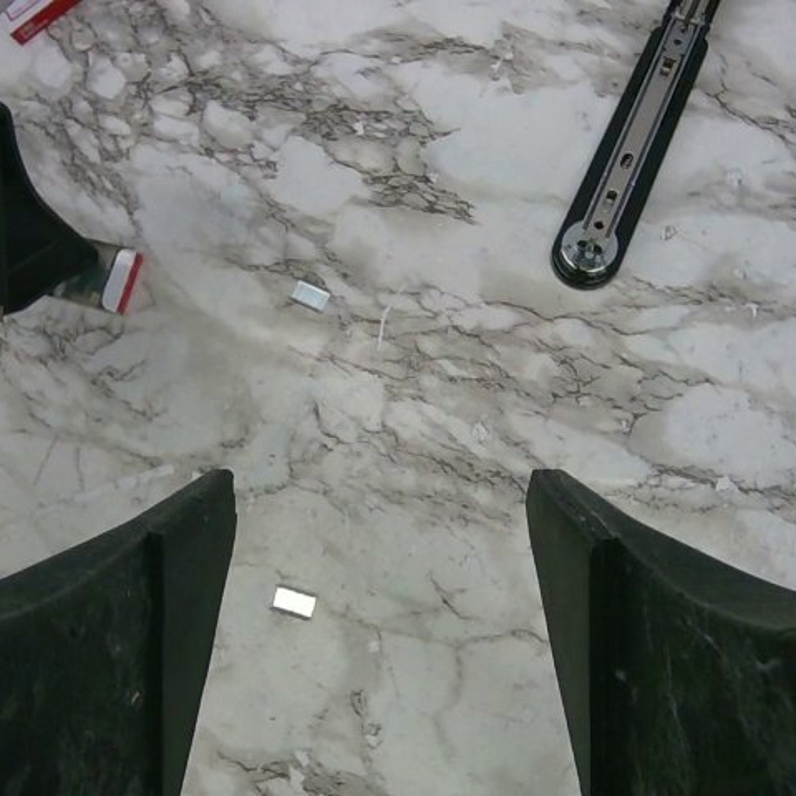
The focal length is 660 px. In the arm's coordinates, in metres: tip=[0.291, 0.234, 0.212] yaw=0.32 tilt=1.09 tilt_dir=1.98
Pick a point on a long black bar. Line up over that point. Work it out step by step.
Long black bar: pixel (637, 141)
Spot straight below the gripper: (455, 510)
Gap right in the picture: about 0.099 m
Gap up in the picture: about 0.181 m
Picture right, in the arm's axes = (cos(yaw), sin(yaw)) = (cos(0.32), sin(0.32)) = (0.949, 0.315)
Picture up, in the arm's axes = (-sin(yaw), cos(yaw)) = (-0.315, 0.949)
Move = gap right * picture right + gap up * picture up = 0.099 * (0.949, 0.315) + 0.181 * (-0.315, 0.949) = (0.037, 0.203) m
Goal = tip + move = (0.291, 0.234) + (0.037, 0.203) = (0.328, 0.437) m
Length of the move = sqrt(0.037^2 + 0.203^2) = 0.206 m
Already lined up (within 0.02 m)? 0.206 >= 0.02, so no
